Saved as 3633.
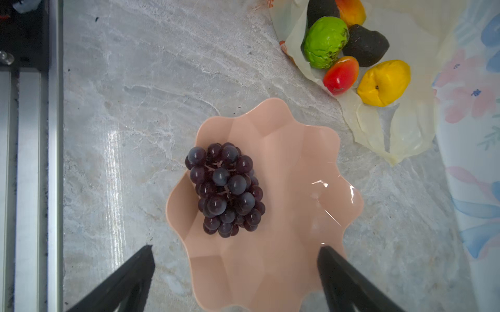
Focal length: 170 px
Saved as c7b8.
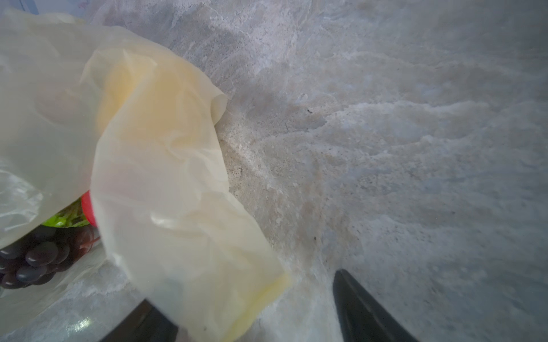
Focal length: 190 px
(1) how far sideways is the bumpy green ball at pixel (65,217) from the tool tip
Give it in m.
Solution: 0.176 meters left
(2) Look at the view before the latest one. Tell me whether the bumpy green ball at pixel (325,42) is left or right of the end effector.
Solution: Right
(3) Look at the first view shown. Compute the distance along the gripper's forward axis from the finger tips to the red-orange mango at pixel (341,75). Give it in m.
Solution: Approx. 0.268 meters
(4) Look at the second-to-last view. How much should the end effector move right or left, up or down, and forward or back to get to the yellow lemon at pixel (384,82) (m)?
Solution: 0.257 meters right, 0.058 meters up, 0.274 meters forward
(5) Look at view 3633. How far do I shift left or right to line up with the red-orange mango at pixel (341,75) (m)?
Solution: 0.173 meters right
